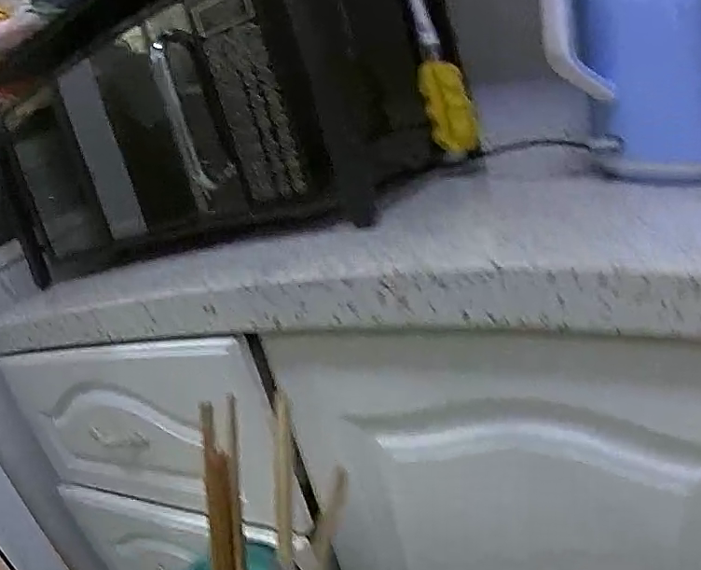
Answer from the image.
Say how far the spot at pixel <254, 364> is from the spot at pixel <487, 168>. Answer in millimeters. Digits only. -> 387
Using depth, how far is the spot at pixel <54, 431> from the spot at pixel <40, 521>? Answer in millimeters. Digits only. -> 190
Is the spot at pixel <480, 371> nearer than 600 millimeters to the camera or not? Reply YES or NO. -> YES.
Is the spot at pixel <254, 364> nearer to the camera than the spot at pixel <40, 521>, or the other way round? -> spot at pixel <254, 364>
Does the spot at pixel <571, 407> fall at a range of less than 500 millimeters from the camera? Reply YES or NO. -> YES.
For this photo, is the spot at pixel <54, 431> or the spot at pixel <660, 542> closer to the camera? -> spot at pixel <660, 542>
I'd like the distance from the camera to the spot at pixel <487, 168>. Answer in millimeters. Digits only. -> 688
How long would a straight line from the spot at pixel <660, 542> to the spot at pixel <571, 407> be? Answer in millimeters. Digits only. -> 138
